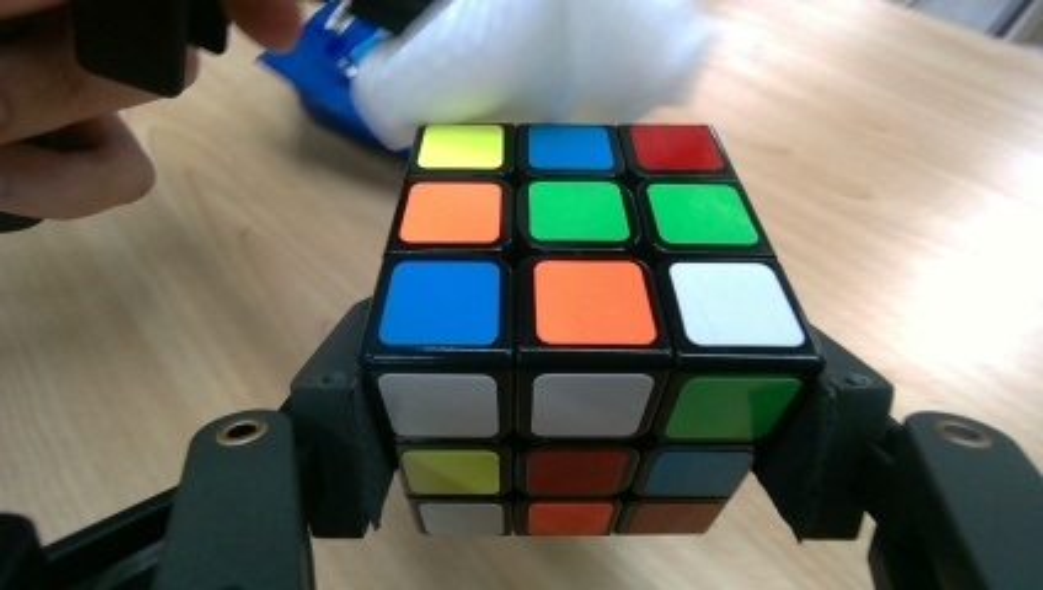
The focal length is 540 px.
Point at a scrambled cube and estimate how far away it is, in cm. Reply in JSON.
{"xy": [579, 296], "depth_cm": 7.4}
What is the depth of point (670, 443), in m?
0.079
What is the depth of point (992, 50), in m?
0.356
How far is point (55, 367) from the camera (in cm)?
16.6
